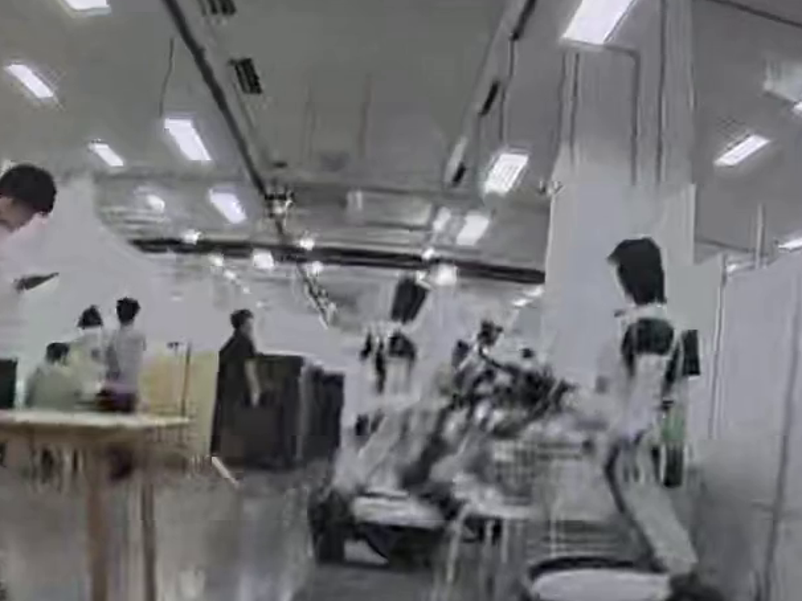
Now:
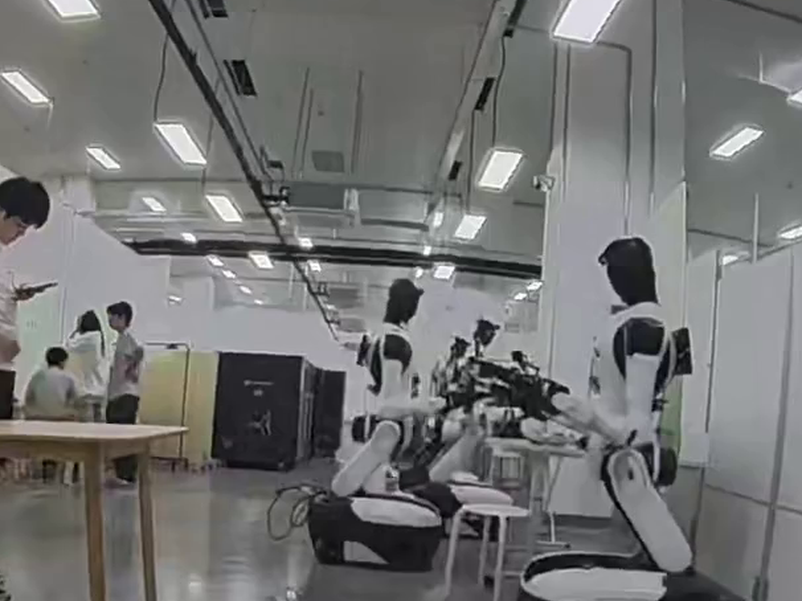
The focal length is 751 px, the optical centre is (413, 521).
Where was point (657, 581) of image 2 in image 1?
[662, 584]
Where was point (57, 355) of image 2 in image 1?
[58, 350]
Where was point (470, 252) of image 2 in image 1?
[472, 256]
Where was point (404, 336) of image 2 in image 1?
[409, 335]
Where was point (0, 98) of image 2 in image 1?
[6, 90]
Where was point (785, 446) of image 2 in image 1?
[790, 451]
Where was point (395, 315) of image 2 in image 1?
[400, 314]
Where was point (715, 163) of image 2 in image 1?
[720, 172]
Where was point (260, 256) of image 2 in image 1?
[262, 256]
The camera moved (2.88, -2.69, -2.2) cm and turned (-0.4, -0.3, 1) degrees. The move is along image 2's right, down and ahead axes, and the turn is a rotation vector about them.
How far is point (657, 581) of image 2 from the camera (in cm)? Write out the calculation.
In image 1: (662, 584)
Lens distortion: too large to triangulate
Depth by eye ≈ 252.4 cm
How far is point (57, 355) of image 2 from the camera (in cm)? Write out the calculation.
In image 1: (58, 350)
Lens distortion: too large to triangulate
Depth by eye ≈ 633.4 cm
